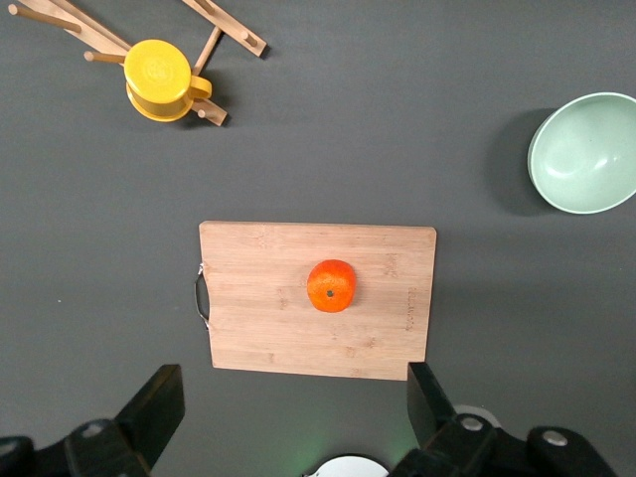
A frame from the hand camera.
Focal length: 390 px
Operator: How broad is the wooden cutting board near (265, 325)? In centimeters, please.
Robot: 32.2
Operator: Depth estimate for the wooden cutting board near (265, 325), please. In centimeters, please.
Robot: 58.2
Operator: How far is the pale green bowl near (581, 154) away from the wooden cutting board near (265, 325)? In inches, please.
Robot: 19.0
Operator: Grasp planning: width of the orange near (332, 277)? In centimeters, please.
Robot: 6.2
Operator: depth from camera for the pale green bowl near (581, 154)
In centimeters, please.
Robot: 47.3
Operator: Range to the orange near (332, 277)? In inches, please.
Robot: 19.5
